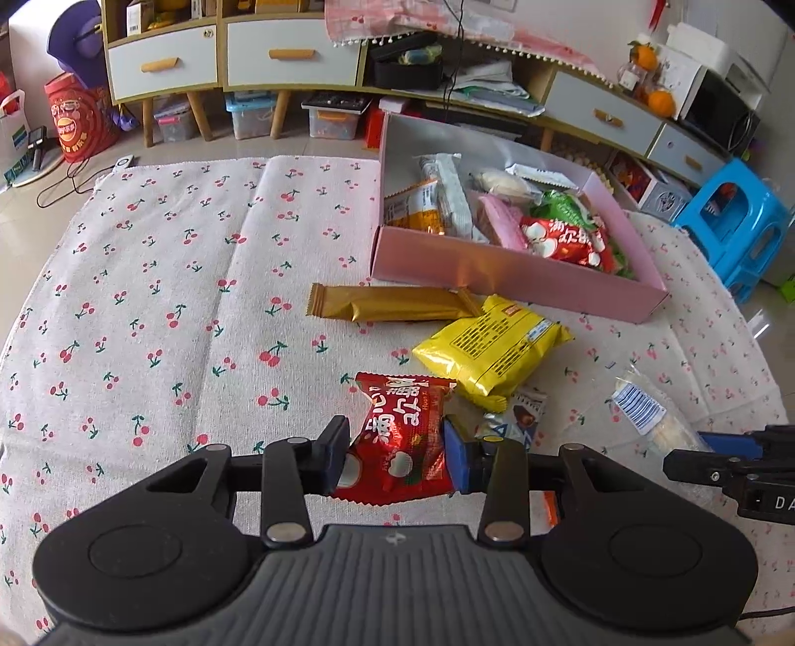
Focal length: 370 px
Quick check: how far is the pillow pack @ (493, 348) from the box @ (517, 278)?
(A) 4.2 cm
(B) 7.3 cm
B
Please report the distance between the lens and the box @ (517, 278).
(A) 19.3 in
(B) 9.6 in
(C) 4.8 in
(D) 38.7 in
B
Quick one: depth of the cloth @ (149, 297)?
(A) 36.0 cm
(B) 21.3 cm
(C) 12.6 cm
B
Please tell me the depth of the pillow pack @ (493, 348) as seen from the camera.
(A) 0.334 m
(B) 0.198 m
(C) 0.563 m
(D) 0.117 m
B
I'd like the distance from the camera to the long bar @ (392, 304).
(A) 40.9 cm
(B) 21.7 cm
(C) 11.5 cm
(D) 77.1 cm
B
